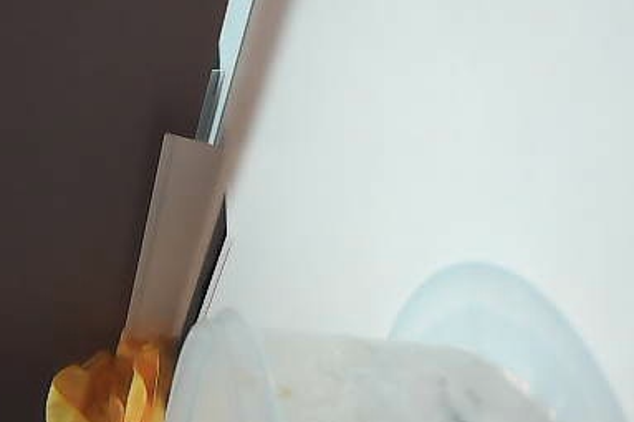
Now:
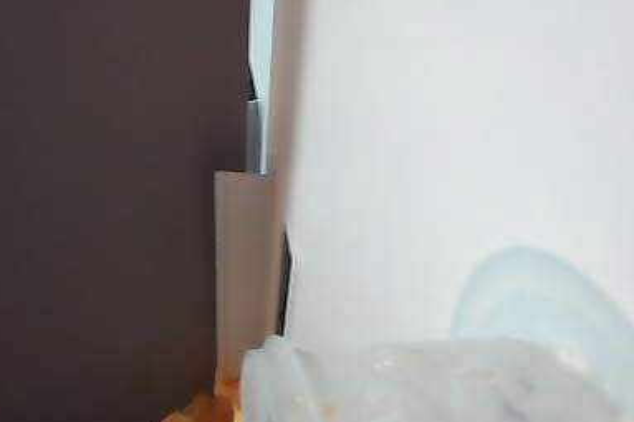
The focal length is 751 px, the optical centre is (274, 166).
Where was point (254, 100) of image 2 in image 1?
[216, 69]
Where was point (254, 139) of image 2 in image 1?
[208, 109]
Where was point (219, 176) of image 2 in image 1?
[167, 138]
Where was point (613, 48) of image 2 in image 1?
[625, 87]
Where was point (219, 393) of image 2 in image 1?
[121, 353]
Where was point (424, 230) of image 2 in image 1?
[380, 230]
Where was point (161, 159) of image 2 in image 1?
[111, 111]
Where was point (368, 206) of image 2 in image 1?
[322, 196]
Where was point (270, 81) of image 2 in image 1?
[238, 56]
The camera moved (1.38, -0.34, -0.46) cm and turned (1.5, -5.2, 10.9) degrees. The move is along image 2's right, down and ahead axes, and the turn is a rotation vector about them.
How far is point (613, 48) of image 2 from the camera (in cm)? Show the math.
Same point in image 1: (625, 87)
Lens distortion: small
With the camera's turn undone = (625, 87) rotated by (-1.5, 5.2, -10.9) degrees = (689, 29)
Parallax in x = 689 - 613 = 76 px
Pixels from centre = 689 - 274 = 415 px
Depth = (focal length · move right - pixels from centre · move ahead) / parallax = (751 · 1.38 - 415 · (-0.46)) / 76 = (1036.38 - (-190.9)) / 76 = 1227.28 / 76 = 16.1 cm
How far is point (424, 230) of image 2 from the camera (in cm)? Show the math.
Same point in image 1: (380, 230)
Lens distortion: small
With the camera's turn undone = (380, 230) rotated by (-1.5, 5.2, -10.9) degrees = (463, 223)
Parallax in x = 463 - 424 = 39 px
Pixels from centre = 463 - 274 = 189 px
Depth = (focal length · move right - pixels from centre · move ahead) / parallax = (751 · 1.38 - 189 · (-0.46)) / 39 = (1036.38 - (-86.94)) / 39 = 1123.32 / 39 = 28.8 cm
